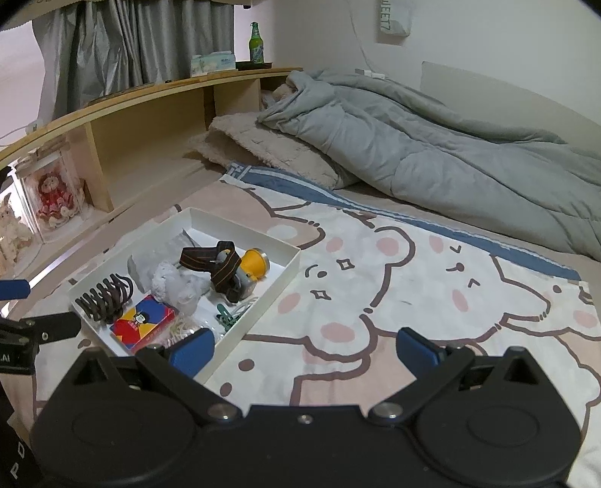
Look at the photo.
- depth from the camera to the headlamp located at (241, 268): 17 inches.
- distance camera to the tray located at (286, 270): 18 inches.
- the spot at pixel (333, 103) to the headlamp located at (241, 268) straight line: 23 inches.
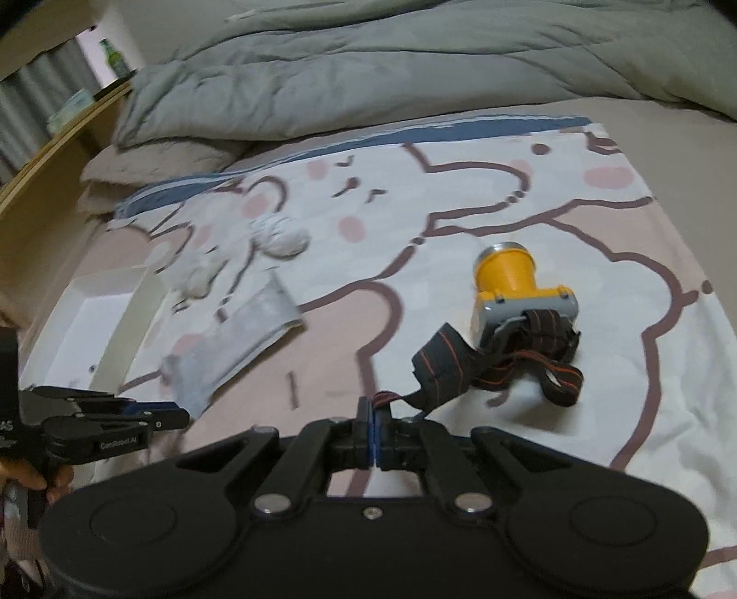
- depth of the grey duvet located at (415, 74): 19 inches.
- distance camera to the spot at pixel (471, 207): 13 inches.
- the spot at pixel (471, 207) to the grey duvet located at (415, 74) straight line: 14 inches.
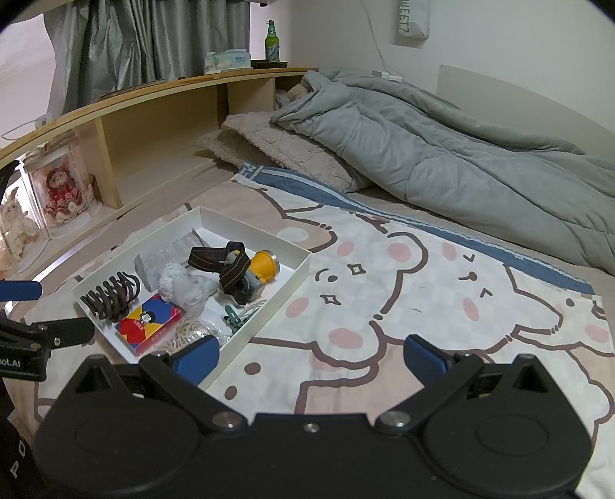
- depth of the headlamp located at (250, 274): 16 inches.
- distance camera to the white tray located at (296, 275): 18 inches.
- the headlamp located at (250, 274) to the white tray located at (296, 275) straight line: 3 inches.
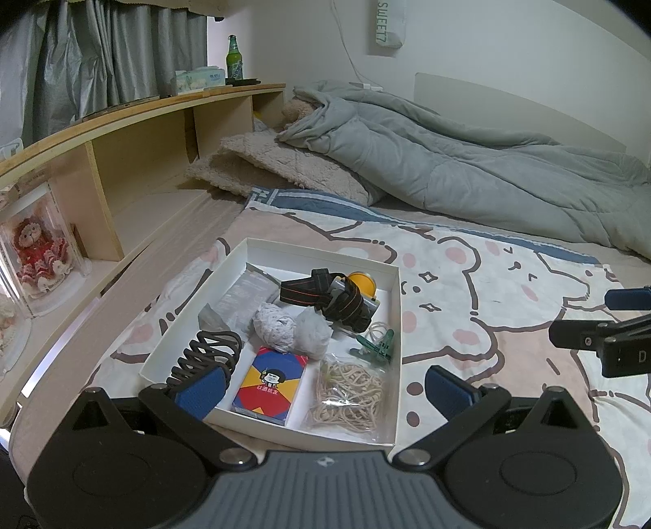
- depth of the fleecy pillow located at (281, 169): 27 inches.
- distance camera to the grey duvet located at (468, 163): 31 inches.
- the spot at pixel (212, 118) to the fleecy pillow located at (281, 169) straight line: 21 inches.
